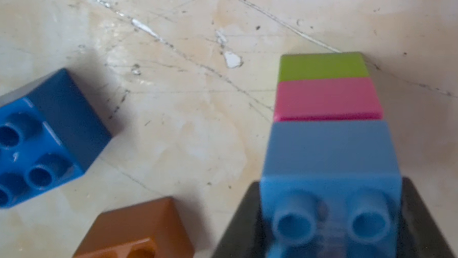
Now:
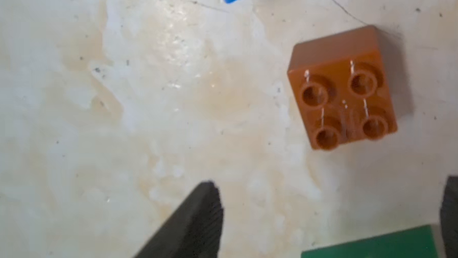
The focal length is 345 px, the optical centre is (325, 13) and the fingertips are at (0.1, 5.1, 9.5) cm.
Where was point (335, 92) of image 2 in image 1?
out of view
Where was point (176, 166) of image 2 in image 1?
out of view
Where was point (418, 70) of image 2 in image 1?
[216, 229]
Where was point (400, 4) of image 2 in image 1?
[192, 179]
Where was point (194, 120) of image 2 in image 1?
out of view
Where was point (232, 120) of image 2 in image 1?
out of view
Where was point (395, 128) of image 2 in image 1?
out of view
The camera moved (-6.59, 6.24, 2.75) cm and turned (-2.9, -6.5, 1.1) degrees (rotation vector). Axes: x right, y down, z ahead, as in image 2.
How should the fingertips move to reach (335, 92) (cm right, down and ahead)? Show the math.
In image 1: out of view, so can't triangulate
Depth by eye ≈ 11.8 cm
Right of the camera ≈ 0.4 cm
Down from the camera ≈ 2.5 cm
Offset = (right, down, depth) − fingertips = (0.4, 2.5, 11.8) − (0.1, 5.1, 9.5) = (0.3, -2.6, 2.3) cm
Is that point where the fingertips would close? no
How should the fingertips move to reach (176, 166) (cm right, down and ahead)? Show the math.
In image 1: out of view, so can't triangulate
Depth by eye ≈ 15.4 cm
Right of the camera ≈ -6.7 cm
Down from the camera ≈ 6.4 cm
Offset = (right, down, depth) − fingertips = (-6.7, 6.4, 15.4) − (0.1, 5.1, 9.5) = (-6.8, 1.3, 5.9) cm
Is that point where the fingertips would close? no
